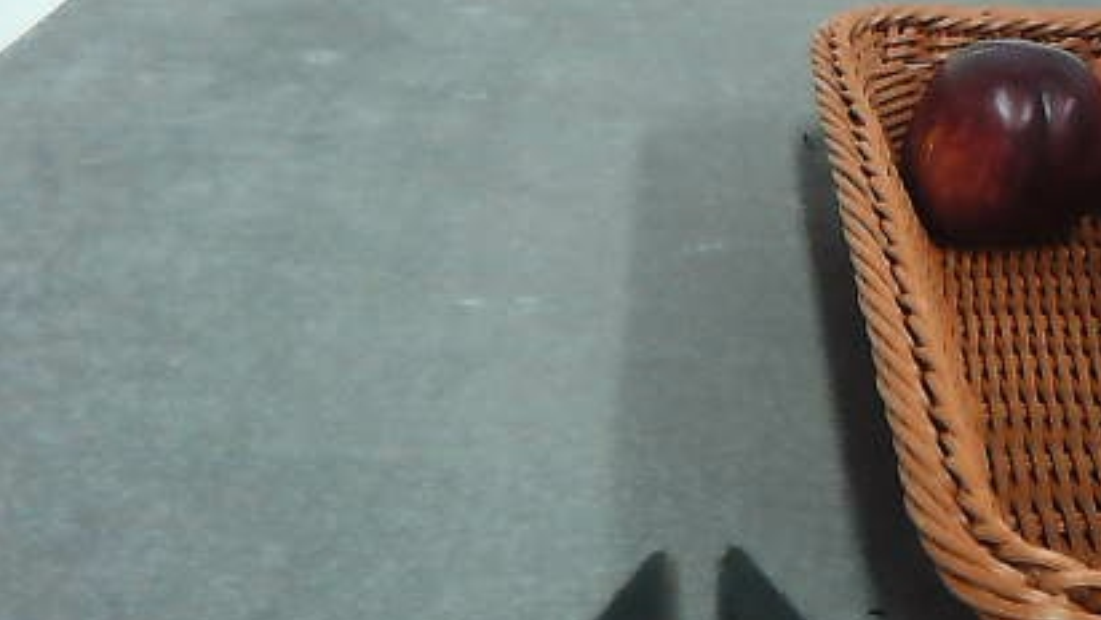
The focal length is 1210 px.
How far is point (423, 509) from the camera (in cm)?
29.6
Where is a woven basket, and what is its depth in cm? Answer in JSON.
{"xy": [1019, 359], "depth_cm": 34.4}
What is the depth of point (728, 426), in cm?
32.9
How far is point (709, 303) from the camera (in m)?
0.379
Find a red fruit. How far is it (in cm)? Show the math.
Location: (1008, 126)
Opposite edges: (1003, 41), (1003, 239)
Apparent size = 239 - 41 = 198 px
Real size: about 6.2 cm
Depth = focal length * real size / apparent size = 1210 * 6.2 / 198 = 37.9 cm
